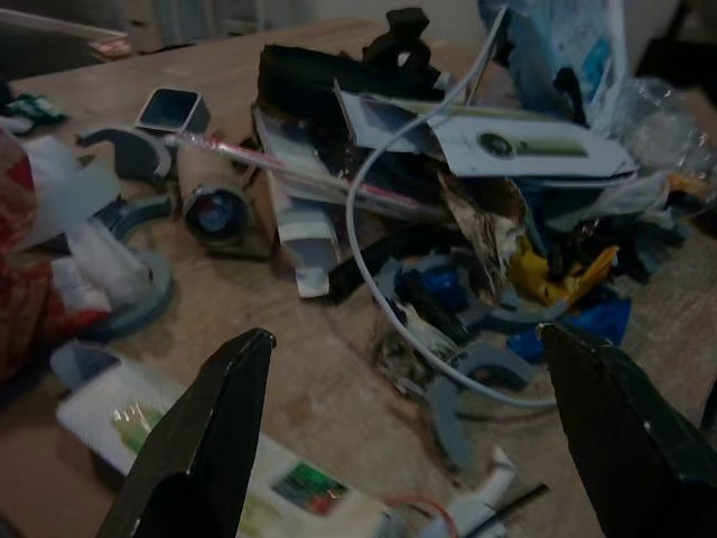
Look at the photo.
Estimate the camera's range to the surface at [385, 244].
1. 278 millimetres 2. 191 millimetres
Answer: 1
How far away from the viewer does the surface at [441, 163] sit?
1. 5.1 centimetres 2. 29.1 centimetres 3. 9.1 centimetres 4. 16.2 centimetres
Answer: 2
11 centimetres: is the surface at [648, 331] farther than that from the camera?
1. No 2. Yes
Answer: 2
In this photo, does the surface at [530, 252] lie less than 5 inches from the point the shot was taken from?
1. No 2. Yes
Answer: 1
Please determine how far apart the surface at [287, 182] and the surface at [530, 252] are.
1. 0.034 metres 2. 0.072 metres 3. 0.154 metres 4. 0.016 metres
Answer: 3
